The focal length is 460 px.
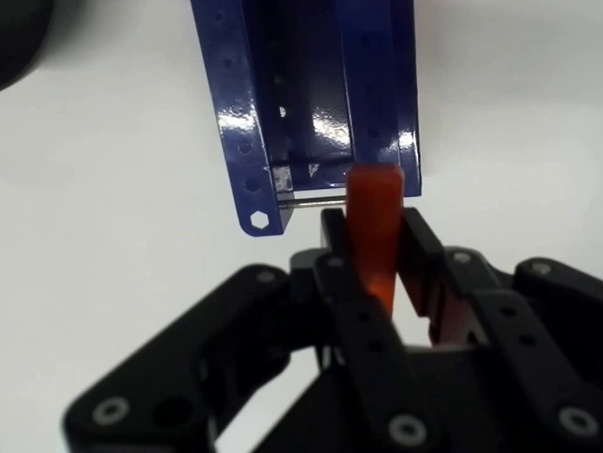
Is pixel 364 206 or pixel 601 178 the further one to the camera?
pixel 601 178

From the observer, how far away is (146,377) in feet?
0.276

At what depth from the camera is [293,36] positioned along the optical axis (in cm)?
30.8

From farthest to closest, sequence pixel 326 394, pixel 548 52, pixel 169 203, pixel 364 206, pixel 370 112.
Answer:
1. pixel 169 203
2. pixel 548 52
3. pixel 370 112
4. pixel 364 206
5. pixel 326 394

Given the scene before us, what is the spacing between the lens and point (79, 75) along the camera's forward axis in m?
0.368

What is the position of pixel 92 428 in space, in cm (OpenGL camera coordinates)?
(-3.3, -3.2, -7.3)

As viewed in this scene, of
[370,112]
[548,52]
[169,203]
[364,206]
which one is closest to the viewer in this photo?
[364,206]

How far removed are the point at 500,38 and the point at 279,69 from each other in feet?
0.514

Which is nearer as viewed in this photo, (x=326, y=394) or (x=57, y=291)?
(x=326, y=394)

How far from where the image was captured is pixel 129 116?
0.375 m

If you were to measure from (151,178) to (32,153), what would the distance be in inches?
4.24

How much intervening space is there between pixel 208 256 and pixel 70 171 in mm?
139

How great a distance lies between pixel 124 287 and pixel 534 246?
1.190 feet

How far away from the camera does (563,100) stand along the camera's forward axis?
1.075 feet

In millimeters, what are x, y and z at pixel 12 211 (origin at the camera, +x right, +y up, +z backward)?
(-264, 14, -427)

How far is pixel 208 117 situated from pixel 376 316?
1.002 feet

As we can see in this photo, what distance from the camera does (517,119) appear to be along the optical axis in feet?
1.110

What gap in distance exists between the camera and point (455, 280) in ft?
0.371

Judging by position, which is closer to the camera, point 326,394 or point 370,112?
point 326,394

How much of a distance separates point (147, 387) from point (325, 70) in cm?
27.2

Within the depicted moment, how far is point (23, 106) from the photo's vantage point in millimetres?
385

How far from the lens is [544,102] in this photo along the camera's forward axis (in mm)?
331

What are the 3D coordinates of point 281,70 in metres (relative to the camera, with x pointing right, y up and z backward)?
(-0.013, 0.107, -0.317)
